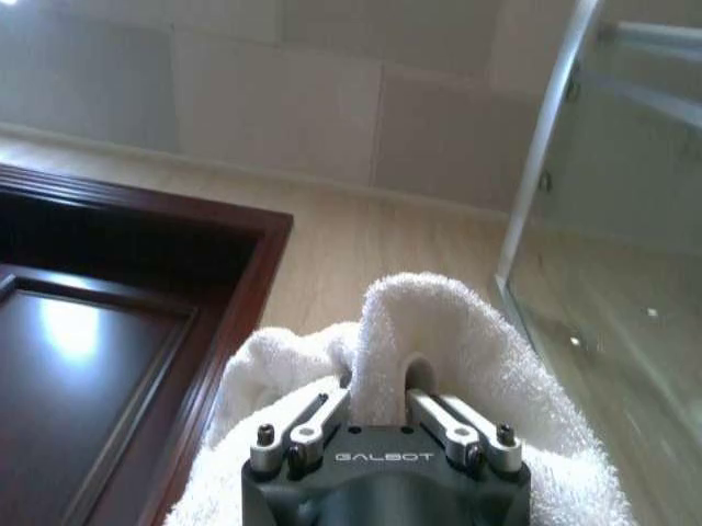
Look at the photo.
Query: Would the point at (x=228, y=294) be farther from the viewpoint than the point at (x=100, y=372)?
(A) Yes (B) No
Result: A
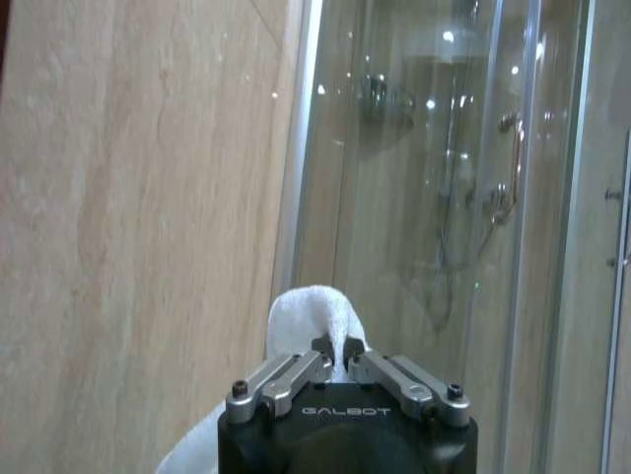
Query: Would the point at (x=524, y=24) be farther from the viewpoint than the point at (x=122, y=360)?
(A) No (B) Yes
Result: B
